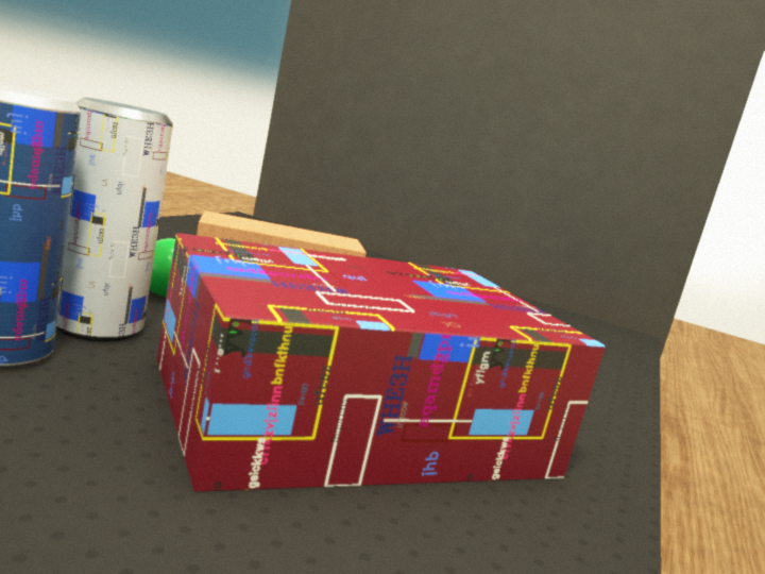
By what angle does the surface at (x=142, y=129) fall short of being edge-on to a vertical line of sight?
~0°
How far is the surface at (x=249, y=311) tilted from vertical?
~89°
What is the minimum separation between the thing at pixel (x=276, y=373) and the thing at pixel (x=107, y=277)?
~29 mm
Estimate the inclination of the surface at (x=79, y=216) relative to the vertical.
~0°
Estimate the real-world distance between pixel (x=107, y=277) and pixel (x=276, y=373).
~163 mm
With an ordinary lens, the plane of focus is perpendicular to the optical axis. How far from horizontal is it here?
~77°
